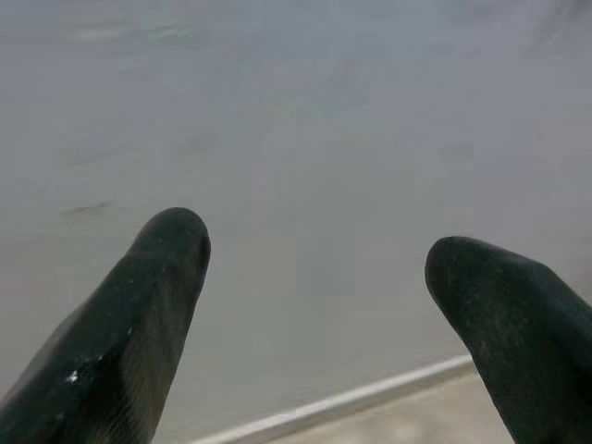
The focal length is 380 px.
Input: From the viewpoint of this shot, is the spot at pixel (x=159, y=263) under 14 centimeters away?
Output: Yes
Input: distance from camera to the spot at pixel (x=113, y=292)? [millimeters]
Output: ~64 millimeters
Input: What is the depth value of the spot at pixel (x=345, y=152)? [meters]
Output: ~0.404 meters
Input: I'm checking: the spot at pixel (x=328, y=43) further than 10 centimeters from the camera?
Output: Yes
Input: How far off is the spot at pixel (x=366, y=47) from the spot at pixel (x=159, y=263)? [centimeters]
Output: ~32.5 centimeters
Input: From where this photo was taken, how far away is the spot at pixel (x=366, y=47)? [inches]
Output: ~13.3 inches
